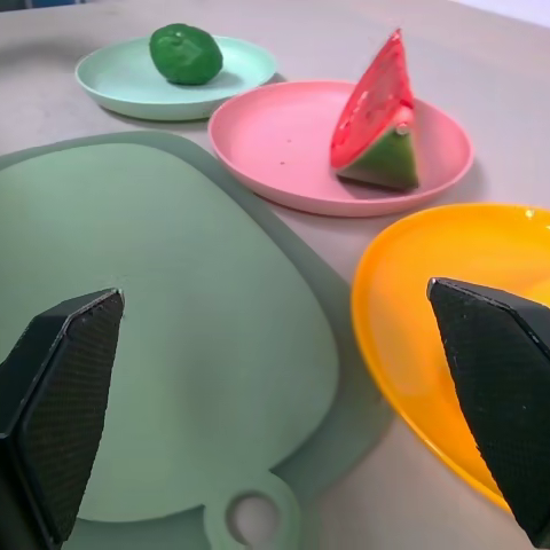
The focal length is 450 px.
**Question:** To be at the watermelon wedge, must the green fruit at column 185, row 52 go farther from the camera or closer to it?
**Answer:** closer

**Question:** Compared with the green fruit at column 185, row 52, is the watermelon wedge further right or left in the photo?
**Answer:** right

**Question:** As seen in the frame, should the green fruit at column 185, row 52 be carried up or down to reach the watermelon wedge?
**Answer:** down

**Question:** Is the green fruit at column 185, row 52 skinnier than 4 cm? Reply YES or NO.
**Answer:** NO

